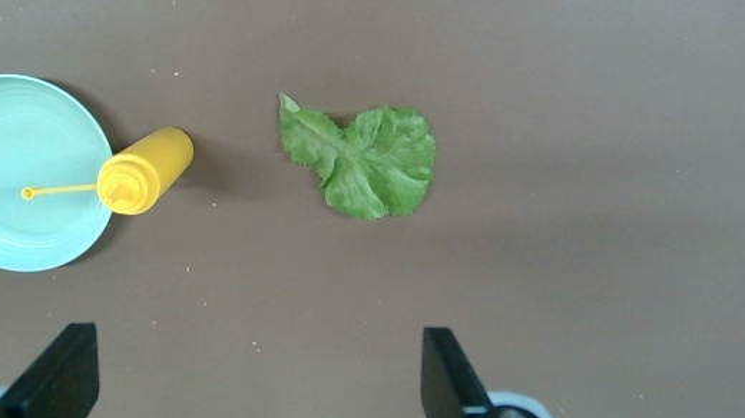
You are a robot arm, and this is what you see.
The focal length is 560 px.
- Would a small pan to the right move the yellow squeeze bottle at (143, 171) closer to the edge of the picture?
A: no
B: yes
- B
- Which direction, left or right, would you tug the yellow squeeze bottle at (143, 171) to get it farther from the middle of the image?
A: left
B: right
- A
